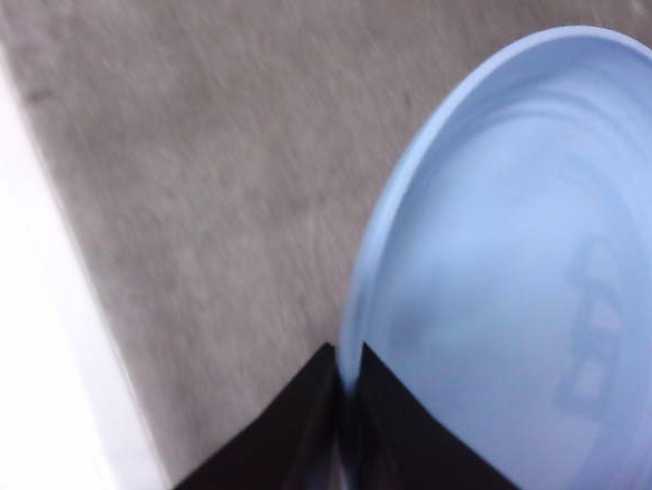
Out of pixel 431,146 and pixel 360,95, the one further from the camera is pixel 360,95.
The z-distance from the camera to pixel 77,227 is 18 centimeters.
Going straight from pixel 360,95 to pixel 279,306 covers 9 centimeters.
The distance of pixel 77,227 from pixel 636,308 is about 19 centimeters.
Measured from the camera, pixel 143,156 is 19 centimeters away.
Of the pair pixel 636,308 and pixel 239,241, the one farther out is pixel 239,241.
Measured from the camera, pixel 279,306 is 19 centimeters away.
